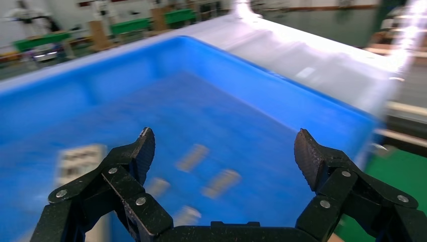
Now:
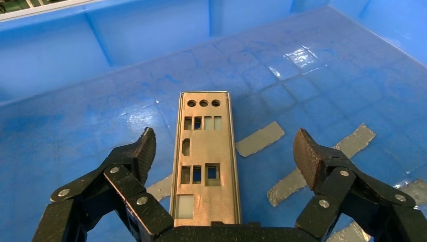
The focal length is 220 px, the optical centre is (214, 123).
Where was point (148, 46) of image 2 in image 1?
[40, 122]
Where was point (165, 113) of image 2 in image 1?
[56, 171]
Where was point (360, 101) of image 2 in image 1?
[204, 130]
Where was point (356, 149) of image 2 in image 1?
[199, 162]
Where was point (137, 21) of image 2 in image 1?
[25, 105]
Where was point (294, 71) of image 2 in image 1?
[160, 120]
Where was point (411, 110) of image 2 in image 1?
[234, 130]
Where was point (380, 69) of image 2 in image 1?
[218, 108]
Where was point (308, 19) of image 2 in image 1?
[173, 82]
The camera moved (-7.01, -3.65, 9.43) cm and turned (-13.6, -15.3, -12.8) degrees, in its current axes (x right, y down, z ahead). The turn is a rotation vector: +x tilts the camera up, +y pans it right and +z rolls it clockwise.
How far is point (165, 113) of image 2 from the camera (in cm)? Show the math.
In image 1: (56, 171)
Lens distortion: small
Corrected for the turn = (56, 171) rotated by (13.6, 15.3, 12.8) degrees = (132, 90)
Parallax in x = 132 − 165 = -33 px
Pixels from centre = 132 − 214 = -82 px
Depth = (focal length × move right − pixels from centre × move ahead) ÷ parallax = (220 × (-7.01) − (-82) × 9.43) ÷ (-33) = (-1542.2 − (-773.26)) ÷ (-33) = -768.94 ÷ (-33) = 23.3 cm
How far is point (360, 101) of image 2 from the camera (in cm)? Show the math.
In image 1: (204, 130)
Lens distortion: small
Corrected for the turn = (204, 130) rotated by (13.6, 15.3, 12.8) degrees = (268, 81)
Parallax in x = 268 − 360 = -92 px
Pixels from centre = 268 − 214 = 54 px
Depth = (focal length × move right − pixels from centre × move ahead) ÷ parallax = (220 × (-7.01) − 54 × 9.43) ÷ (-92) = (-1542.2 − 509.22) ÷ (-92) = -2051.42 ÷ (-92) = 22.3 cm
